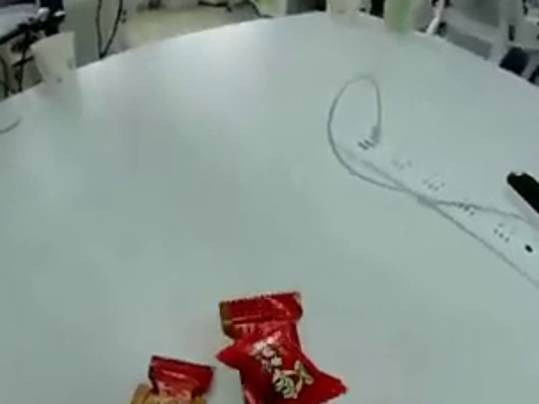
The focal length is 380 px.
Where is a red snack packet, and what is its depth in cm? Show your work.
Pixel: (240, 316)
Edges: (220, 321), (302, 309)
Size in pixels = √((302 - 220)² + (321 - 309)²) = 83 px
Physical size ≈ 3.6 cm
Distance = focal length · physical size / size in pixels = 380 · 3.6 / 83 = 16.5 cm
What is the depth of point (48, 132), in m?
0.378
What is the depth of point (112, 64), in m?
0.523
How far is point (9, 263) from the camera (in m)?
0.245
